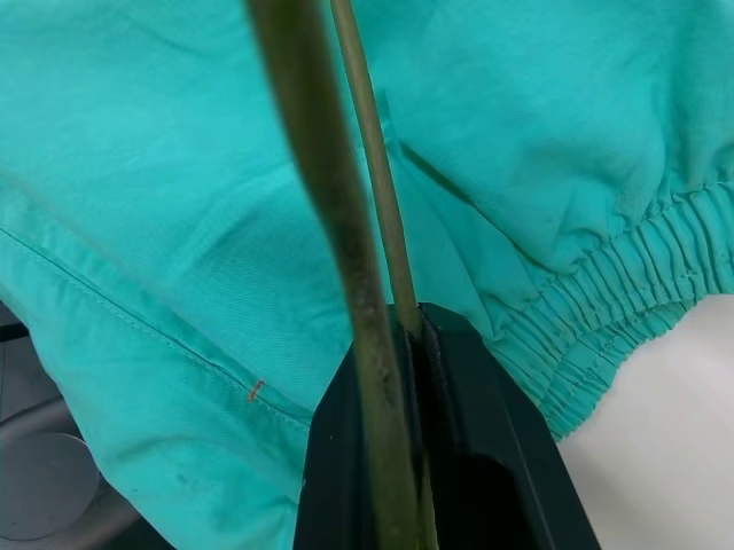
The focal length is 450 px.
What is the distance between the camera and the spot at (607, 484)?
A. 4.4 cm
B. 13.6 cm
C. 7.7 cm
B.
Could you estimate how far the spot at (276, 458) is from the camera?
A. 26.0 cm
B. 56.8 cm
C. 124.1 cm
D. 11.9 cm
D.
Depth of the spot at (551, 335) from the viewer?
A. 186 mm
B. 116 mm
B.
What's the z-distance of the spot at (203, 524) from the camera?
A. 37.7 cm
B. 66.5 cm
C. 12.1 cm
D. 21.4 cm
C.
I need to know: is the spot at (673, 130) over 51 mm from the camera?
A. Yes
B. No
A.
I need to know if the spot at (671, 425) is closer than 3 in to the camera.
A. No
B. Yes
A.
